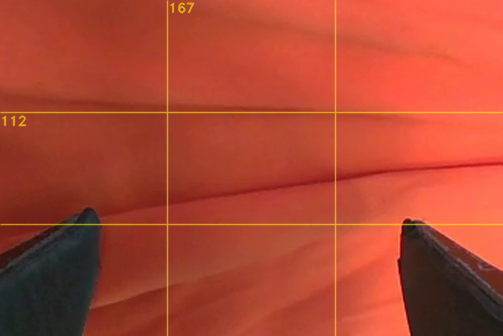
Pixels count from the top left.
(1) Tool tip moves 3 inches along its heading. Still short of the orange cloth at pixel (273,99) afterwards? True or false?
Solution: false
